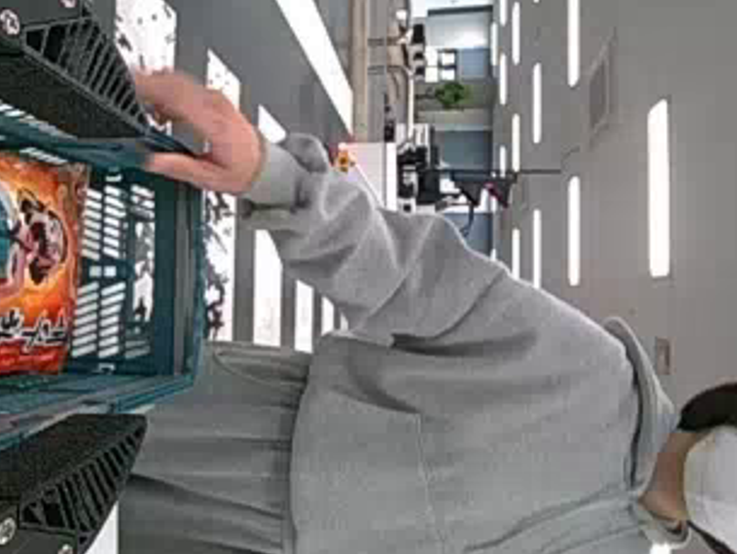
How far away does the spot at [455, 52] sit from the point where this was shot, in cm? Around 993.1 cm
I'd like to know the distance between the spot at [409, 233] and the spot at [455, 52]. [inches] Around 407.2 in
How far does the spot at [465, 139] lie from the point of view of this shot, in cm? Around 1051.3 cm
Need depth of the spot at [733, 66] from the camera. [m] Around 3.073 m
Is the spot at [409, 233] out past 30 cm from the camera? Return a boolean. True
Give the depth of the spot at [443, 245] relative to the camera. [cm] Around 62.4 cm
